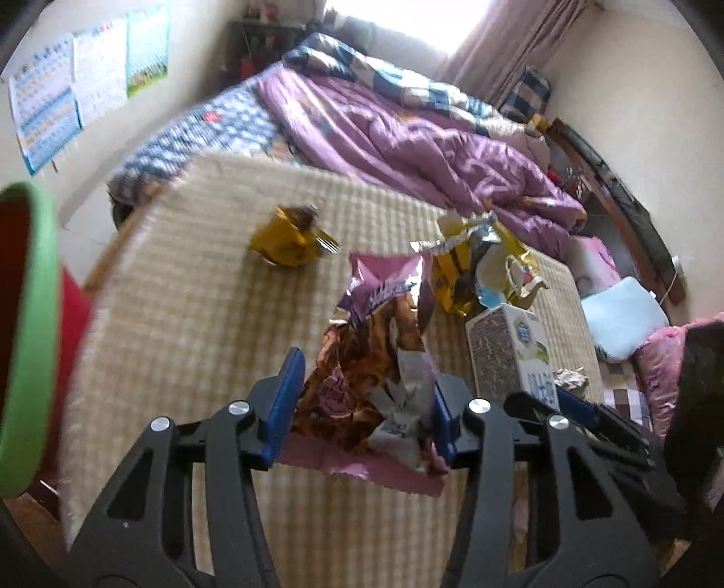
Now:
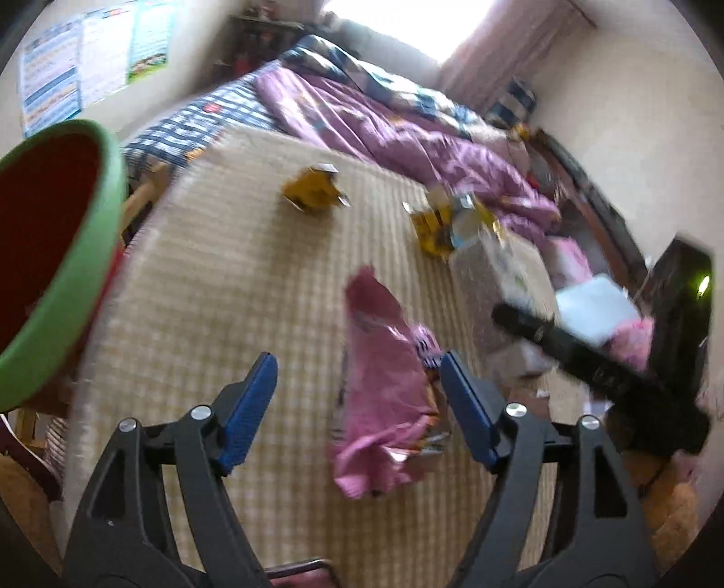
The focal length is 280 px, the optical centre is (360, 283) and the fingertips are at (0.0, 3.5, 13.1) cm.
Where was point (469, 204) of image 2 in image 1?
[492, 235]
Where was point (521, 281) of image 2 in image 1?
[543, 352]
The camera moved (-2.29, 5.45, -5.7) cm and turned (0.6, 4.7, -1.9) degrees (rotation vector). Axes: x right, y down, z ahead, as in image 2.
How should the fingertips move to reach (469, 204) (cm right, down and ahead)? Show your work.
In image 1: (492, 235)
Lens distortion: too large to triangulate
Depth by eye ≈ 28.0 cm
Right of the camera ≈ 11.9 cm
Down from the camera ≈ -8.7 cm
From the fingertips = (right, down, depth) − fingertips = (11.9, -8.7, 28.0) − (0.0, 3.5, 13.1) = (11.9, -12.2, 14.9) cm
Is that point where the fingertips would close? no
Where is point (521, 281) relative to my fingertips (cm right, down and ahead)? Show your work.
In image 1: (543, 352)
Lens distortion: too large to triangulate
Depth by eye ≈ 19.7 cm
Right of the camera ≈ 12.8 cm
Down from the camera ≈ -0.2 cm
From the fingertips = (right, down, depth) − fingertips = (12.8, -0.2, 19.7) − (0.0, 3.5, 13.1) = (12.8, -3.7, 6.6) cm
Is that point where the fingertips would close? no
